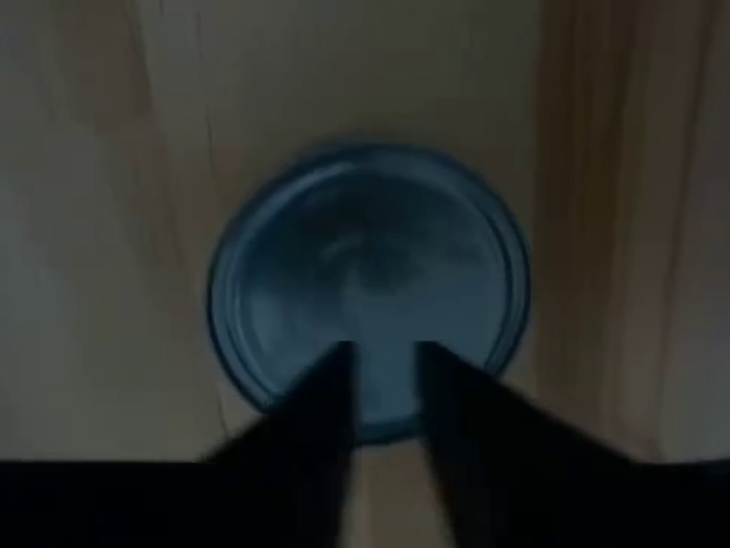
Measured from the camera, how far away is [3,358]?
149 millimetres

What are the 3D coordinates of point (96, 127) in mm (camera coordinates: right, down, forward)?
(-74, -40, 131)

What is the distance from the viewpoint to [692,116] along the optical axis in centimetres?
15.1

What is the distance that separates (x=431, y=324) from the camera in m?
0.14

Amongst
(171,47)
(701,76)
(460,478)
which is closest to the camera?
(460,478)

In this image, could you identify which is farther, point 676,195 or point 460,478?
point 676,195

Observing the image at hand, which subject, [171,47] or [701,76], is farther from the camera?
[701,76]

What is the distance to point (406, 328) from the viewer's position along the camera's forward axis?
144 millimetres

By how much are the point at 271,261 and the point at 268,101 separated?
0.04 metres

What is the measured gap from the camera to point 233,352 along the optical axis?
141mm

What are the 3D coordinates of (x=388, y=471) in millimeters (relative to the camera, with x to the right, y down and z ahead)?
(9, 74, 184)

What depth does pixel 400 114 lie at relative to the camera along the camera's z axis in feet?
0.46

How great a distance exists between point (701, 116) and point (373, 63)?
100 millimetres

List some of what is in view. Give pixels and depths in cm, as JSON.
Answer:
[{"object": "blue-grey-lidded tin", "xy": [370, 289], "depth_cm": 14.1}]

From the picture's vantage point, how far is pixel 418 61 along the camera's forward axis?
13.6cm

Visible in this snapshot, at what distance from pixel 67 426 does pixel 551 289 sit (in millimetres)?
169

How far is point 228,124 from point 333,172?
0.03 m

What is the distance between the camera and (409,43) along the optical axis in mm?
134
